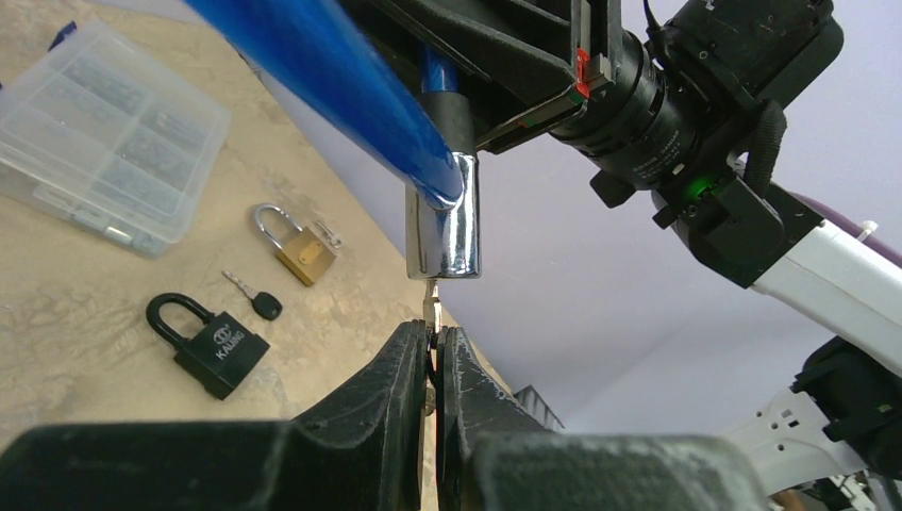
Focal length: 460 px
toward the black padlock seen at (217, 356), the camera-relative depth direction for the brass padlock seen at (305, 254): closer
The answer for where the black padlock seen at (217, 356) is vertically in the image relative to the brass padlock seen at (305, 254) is down.
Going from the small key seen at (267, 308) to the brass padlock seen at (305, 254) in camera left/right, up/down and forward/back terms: 12 mm right, 50 mm up and 73 mm forward.
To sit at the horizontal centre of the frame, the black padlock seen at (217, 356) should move right.
